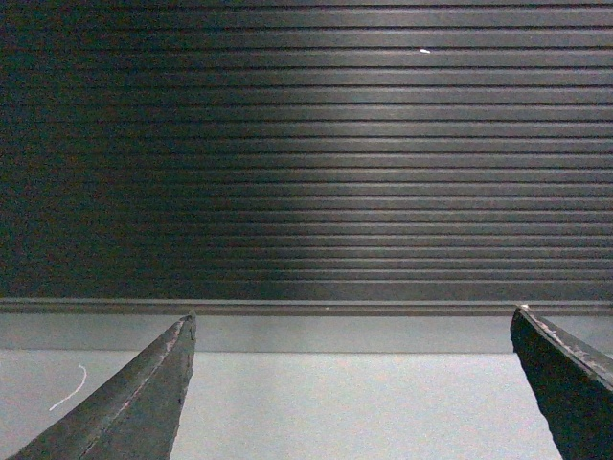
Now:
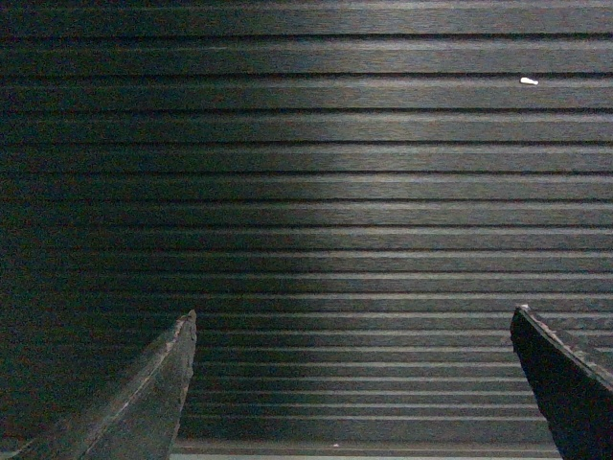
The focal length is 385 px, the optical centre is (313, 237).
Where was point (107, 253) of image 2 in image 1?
[197, 162]
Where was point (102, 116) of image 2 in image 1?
[204, 76]
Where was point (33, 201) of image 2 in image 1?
[158, 128]
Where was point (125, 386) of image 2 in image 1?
on the gripper
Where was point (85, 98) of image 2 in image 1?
[196, 66]
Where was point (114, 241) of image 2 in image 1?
[202, 154]
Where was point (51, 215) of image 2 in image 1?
[167, 137]
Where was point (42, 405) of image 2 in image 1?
[144, 273]
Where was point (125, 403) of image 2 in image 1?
on the gripper
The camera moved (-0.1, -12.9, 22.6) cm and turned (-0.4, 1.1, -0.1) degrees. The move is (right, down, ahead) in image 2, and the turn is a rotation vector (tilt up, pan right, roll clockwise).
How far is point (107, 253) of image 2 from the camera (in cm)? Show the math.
In image 1: (197, 162)
Lens distortion: small
Without the rotation = (197, 162) rotated by (0.4, -1.1, 0.1) degrees = (189, 159)
Parallax in y = 159 - 253 = -94 px
Pixels from centre = 159 - 237 = -78 px
Depth = (focal length · move down - pixels from centre · move ahead) / parallax = (385 · (-12.9) - (-78) · 22.6) / (-94) = (-4966.5 - (-1762.8)) / (-94) = -3203.7 / (-94) = 34.1 cm
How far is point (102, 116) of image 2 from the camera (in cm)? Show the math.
In image 1: (204, 76)
Lens distortion: small
Without the rotation = (204, 76) rotated by (0.4, -1.1, 0.1) degrees = (196, 72)
Parallax in x = 196 - 102 = 94 px
Pixels from centre = 196 - 313 = -117 px
Depth = (focal length · move right - pixels from centre · move ahead) / parallax = (385 · (-0.1) - (-117) · 22.6) / 94 = (-38.5 - (-2644.2)) / 94 = 2605.7 / 94 = 27.7 cm
